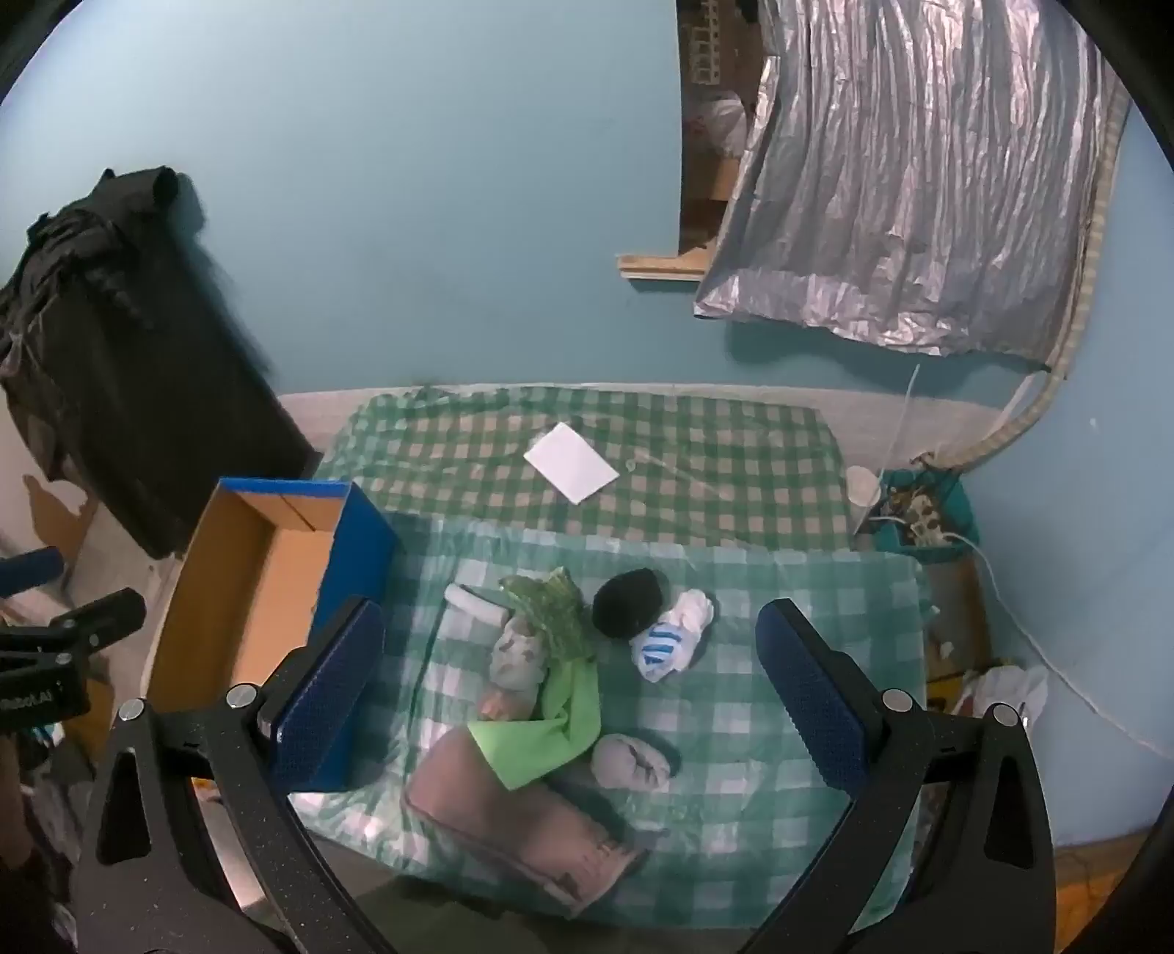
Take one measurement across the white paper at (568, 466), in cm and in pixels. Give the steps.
Real size ≈ 11.5 cm
Opposite edges: (552, 483), (590, 445)
Size in pixels = √((590 - 552)² + (483 - 445)²) = 54 px
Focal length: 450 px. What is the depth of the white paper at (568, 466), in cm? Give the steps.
Depth = focal length × real size / size in pixels = 450 × 11.5 / 54 = 95.8 cm
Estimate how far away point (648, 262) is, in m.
0.72
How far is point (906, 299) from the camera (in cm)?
59.8
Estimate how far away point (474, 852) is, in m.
0.28
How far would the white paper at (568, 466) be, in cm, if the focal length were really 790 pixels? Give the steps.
Depth = focal length × real size / size in pixels = 790 × 11.5 / 54 = 168.2 cm
